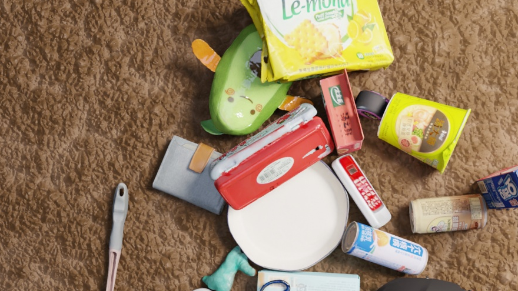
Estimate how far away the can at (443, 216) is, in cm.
88.9
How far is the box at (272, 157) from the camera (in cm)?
87.8
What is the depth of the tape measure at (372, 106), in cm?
90.4
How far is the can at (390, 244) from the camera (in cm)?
88.3
